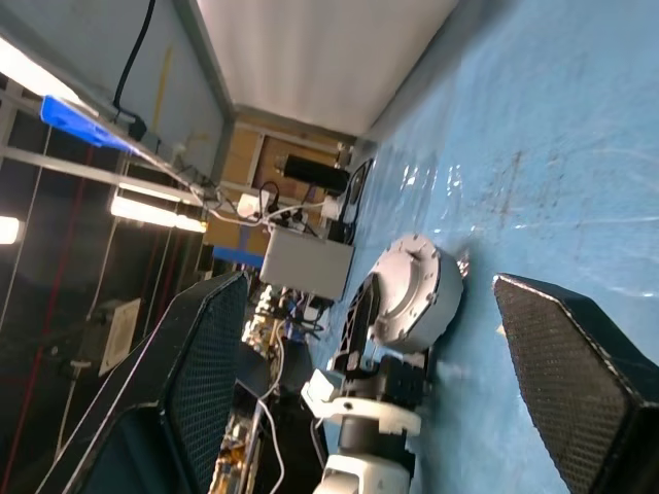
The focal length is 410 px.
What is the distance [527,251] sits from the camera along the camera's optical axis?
0.798ft

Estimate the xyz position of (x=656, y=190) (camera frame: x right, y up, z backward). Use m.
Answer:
(0.137, 0.024, -0.166)

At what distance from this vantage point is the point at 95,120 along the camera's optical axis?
48.2 centimetres

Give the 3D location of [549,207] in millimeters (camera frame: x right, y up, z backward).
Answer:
(131, 23, -234)

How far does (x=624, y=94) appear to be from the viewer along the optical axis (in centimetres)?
19.9

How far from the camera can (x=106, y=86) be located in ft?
1.574

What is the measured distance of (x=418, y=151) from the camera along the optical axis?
0.550 meters

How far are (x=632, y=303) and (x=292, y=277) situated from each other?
2.121ft

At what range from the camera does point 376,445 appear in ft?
0.889

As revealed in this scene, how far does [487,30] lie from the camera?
418mm

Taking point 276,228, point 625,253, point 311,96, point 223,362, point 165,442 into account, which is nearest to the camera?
point 165,442

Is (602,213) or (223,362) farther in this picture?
(602,213)

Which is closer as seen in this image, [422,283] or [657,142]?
[657,142]

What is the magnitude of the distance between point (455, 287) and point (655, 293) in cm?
14.9

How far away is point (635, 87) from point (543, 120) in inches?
2.85

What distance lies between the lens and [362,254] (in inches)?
28.61

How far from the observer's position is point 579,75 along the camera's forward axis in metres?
0.239

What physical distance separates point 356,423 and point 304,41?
0.712 meters

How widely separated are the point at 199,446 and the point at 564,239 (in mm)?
211

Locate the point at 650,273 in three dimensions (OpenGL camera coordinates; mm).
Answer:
(129, -10, -158)

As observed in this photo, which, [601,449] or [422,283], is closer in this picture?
[601,449]

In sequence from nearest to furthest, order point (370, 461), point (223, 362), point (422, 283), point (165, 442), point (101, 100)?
point (165, 442) → point (223, 362) → point (370, 461) → point (422, 283) → point (101, 100)

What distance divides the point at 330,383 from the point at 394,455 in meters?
0.068
